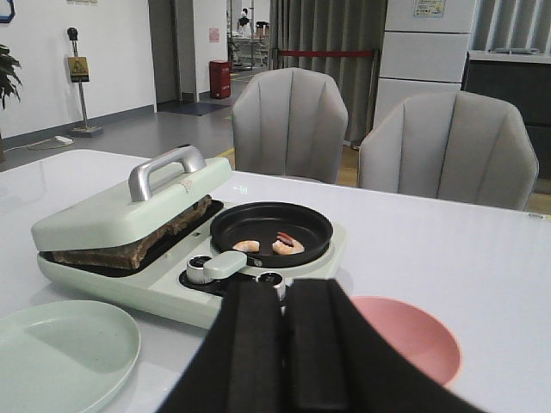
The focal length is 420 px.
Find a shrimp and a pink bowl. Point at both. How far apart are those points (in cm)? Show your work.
Shrimp: at (286, 245), depth ≈ 56.3 cm
Pink bowl: at (417, 335), depth ≈ 42.3 cm
Difference in the image plane ≈ 14.6 cm
Depth difference = 56.3 − 42.3 = 14.0 cm
Distance = √(difference in the image plane² + depth difference²) = √(14.6² + 14.0²) = 20.2 cm
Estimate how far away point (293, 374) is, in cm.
7.8
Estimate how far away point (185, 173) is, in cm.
58.2
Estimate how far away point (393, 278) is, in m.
0.605
